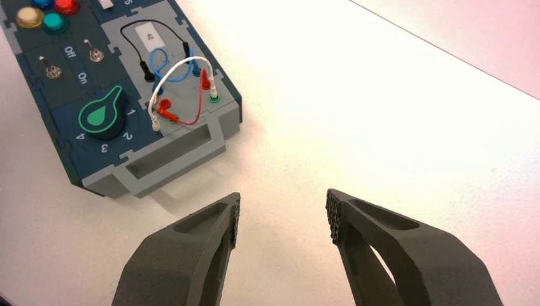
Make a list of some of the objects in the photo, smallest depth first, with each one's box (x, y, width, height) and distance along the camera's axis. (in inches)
- white cable: [148, 56, 70, 75], 11.9 in
- black cable: [120, 19, 70, 63], 13.6 in
- gray electronic task board: [0, 0, 241, 198], 13.7 in

